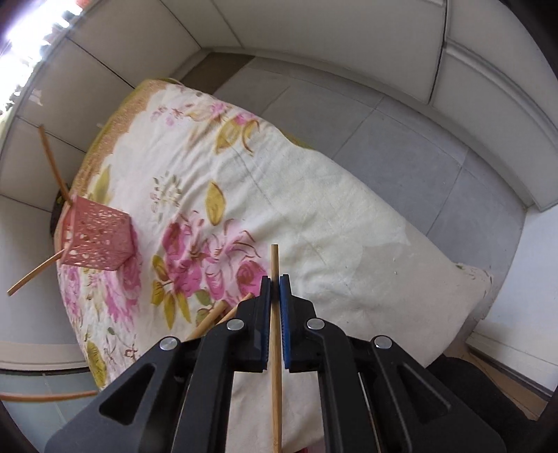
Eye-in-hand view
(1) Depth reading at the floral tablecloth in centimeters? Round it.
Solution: 22
